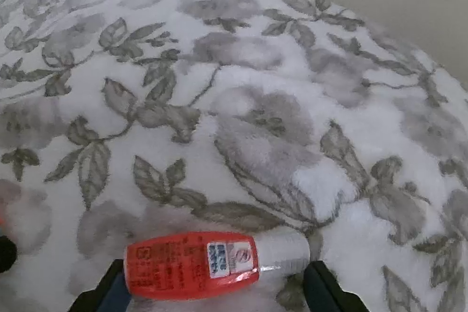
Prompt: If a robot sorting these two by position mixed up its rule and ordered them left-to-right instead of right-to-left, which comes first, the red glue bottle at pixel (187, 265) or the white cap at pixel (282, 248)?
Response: The red glue bottle

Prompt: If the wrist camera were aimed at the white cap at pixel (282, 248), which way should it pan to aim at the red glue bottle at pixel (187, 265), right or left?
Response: Left

